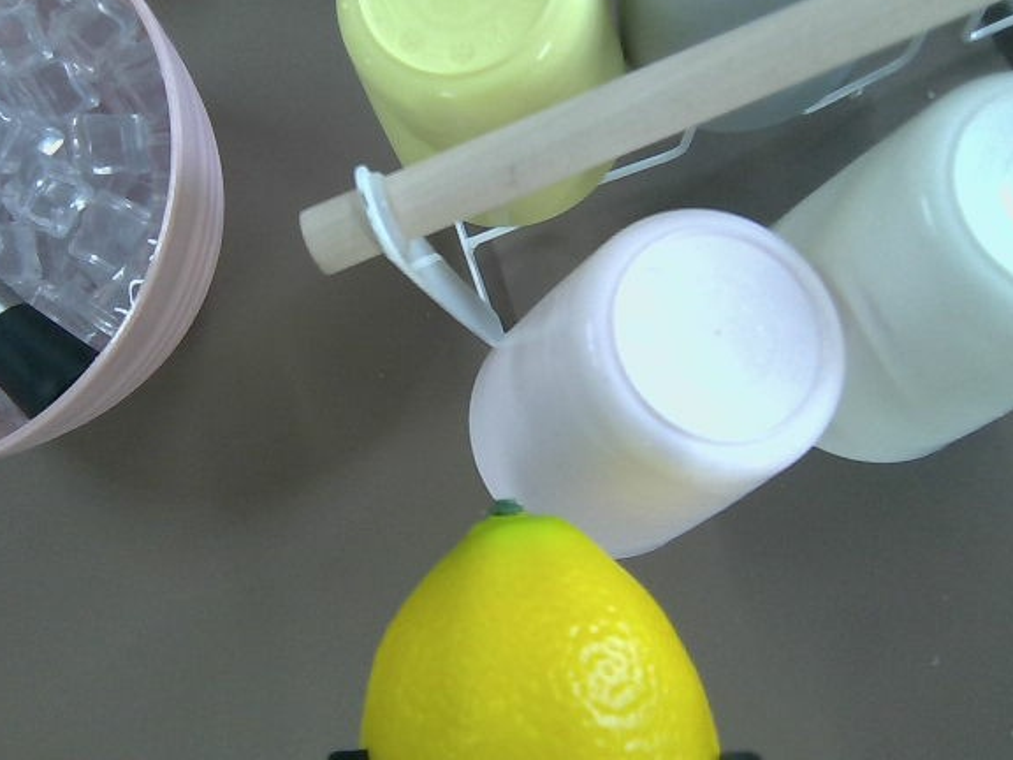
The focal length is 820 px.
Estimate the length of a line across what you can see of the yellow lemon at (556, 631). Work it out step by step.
Real span ~ 4.7 cm
Opposite edges: (387, 631), (674, 631)
Span in the image = 674 - 387 = 287 px
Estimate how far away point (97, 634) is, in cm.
34.7
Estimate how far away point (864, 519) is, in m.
0.30
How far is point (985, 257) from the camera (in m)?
0.15
